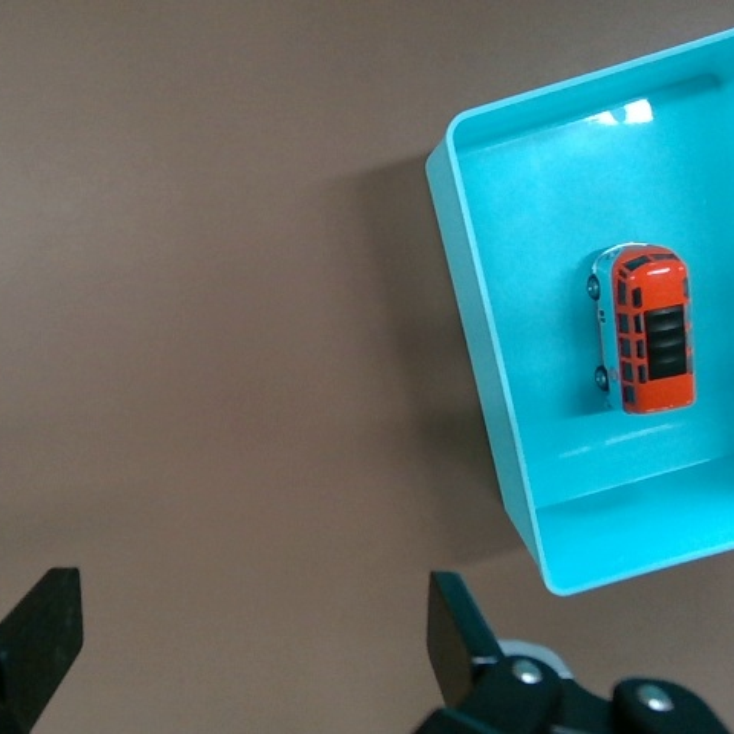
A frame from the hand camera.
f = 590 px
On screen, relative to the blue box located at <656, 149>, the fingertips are lower.
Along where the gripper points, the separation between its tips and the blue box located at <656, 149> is 11.5 inches.
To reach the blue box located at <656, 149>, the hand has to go right.
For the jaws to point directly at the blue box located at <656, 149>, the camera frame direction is up.
